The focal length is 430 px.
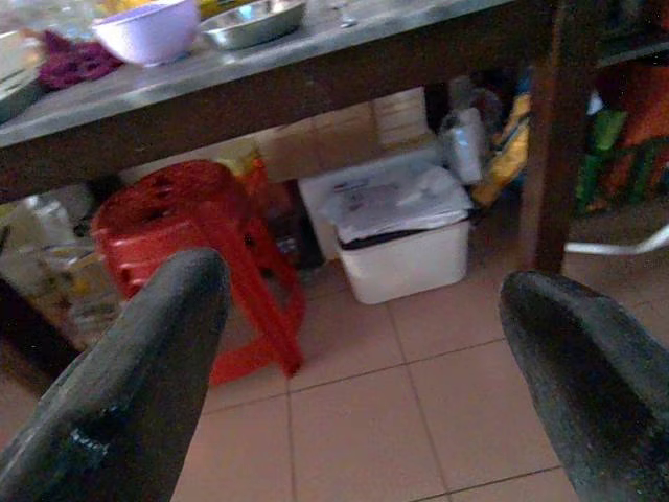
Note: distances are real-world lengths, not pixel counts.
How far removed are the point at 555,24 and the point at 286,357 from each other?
82.0 cm

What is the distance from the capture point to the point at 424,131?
1117mm

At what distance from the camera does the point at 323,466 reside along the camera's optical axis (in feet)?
2.805

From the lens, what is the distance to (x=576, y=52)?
0.550 m

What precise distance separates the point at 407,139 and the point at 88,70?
74.9 centimetres

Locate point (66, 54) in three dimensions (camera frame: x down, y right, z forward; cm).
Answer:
(-29.7, -41.0, 63.6)

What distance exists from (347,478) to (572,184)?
68.5 centimetres

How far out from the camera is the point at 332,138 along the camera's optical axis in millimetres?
1059

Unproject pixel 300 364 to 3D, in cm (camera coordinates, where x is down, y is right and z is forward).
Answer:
(28.4, -9.0, 104.8)

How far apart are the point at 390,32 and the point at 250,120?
0.207m

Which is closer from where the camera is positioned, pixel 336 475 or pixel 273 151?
pixel 336 475

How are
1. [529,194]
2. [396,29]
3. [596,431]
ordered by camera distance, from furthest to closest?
[529,194], [396,29], [596,431]

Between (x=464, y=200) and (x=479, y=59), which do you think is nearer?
(x=479, y=59)

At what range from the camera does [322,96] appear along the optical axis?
552 mm

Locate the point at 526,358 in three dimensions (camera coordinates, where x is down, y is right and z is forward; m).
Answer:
(0.024, 0.041, 0.092)

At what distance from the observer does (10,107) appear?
0.537 meters

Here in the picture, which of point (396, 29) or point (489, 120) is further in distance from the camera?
point (489, 120)

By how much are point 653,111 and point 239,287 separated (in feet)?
3.294

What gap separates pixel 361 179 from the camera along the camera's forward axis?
43.91 inches

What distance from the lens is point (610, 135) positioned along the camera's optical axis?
3.209 feet

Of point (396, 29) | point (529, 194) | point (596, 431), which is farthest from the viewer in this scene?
point (529, 194)

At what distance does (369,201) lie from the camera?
1.040 meters

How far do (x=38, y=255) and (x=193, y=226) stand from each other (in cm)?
56.8
